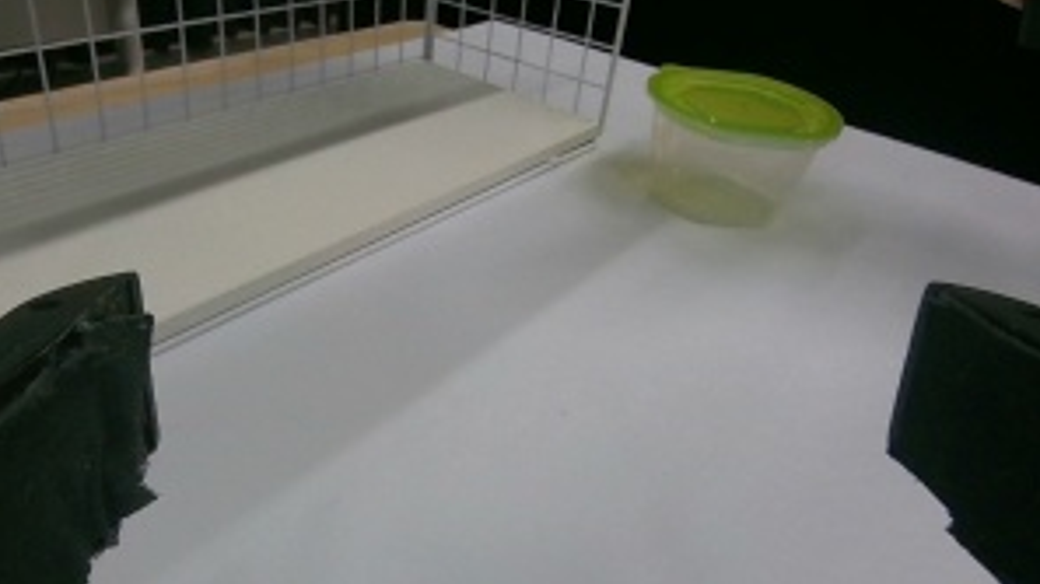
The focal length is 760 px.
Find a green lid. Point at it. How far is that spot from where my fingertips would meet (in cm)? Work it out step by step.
Where the fingertips would meet: at (516, 330), depth ≈ 11.4 cm
Green lid: at (765, 106), depth ≈ 43.0 cm
Forward = object depth - fingertip depth = 43.0 - 11.4 = 31.6 cm
Right of the fingertips ≈ 16.8 cm
Down from the fingertips ≈ -10.6 cm
Total distance = √(forward² + right² + down²) = √(31.6² + 16.8² + (-10.6)²) = 37.3 cm
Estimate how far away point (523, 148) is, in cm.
45.2
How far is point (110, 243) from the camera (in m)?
0.321
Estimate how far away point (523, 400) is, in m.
0.286
